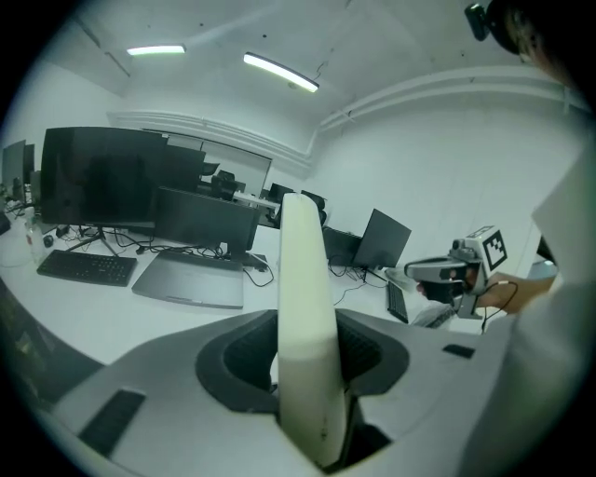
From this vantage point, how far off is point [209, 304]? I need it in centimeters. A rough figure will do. 36 cm
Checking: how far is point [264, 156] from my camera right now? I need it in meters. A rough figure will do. 3.29 m
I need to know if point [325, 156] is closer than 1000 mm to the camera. Nope
